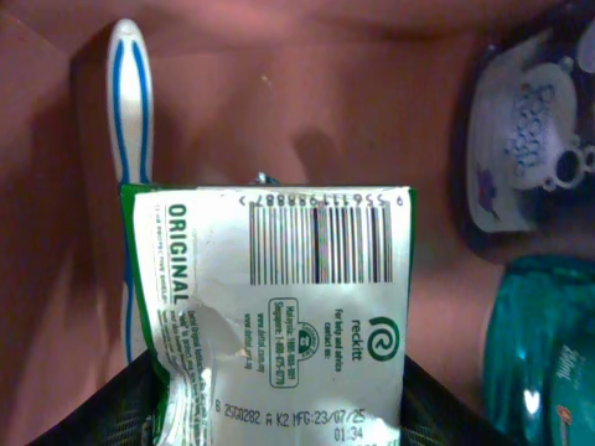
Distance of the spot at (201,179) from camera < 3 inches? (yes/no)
no
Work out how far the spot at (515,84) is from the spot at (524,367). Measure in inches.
3.6
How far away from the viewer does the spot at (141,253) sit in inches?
2.6
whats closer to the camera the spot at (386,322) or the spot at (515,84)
spot at (386,322)
